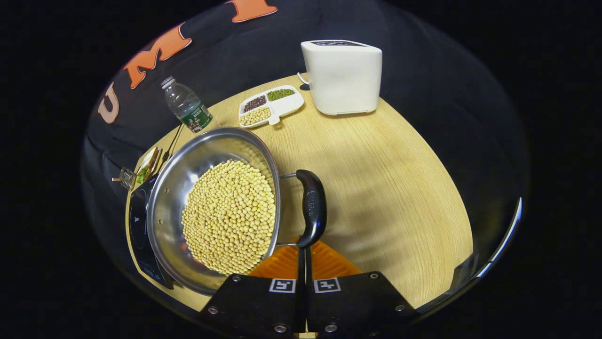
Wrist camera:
**Question:** How far away does the tabletop at 376,188 sit from the point where this was shot?
**Answer:** It's roughly 17.1 centimeters from the lens.

**Question:** What's the z-distance of the pot at 216,211 from the camera?
**Answer:** That's 19.1 centimeters.

**Question:** Camera-to-spot at 255,90 range?
**Answer:** 41.3 centimeters.

**Question:** Would the spot at 372,241 be more than 20 centimeters from the camera in this shot?
**Answer:** Nope

**Question:** Quick check: how far is the pot at 216,211 from the spot at 348,96?
**Answer:** I get 28.4 centimeters.

